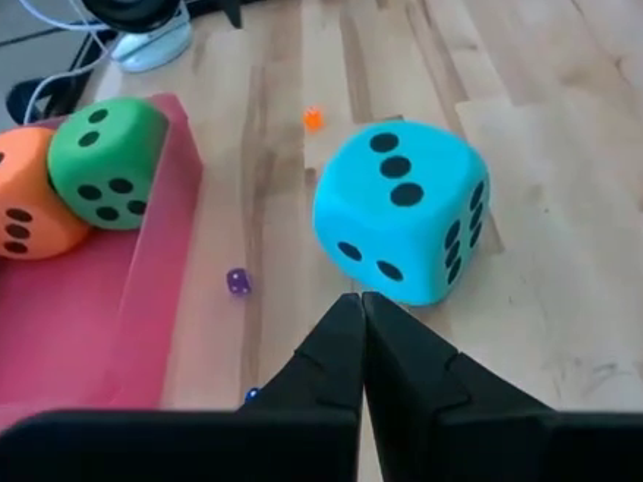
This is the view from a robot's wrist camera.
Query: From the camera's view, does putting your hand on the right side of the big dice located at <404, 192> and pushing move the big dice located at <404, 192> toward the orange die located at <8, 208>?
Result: yes
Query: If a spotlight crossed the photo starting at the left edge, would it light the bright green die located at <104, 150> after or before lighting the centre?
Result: before
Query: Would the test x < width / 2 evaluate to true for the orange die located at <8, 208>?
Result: yes
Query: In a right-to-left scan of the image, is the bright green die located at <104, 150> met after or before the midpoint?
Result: after
